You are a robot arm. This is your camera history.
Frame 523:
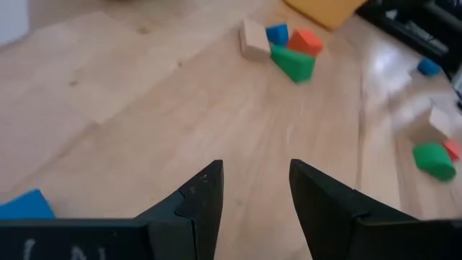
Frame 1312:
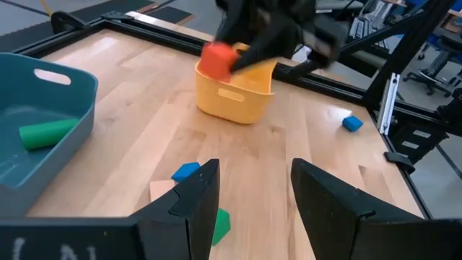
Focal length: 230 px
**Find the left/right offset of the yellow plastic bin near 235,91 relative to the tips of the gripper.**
0.8 centimeters to the left

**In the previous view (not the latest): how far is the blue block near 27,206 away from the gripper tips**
~10.3 centimeters

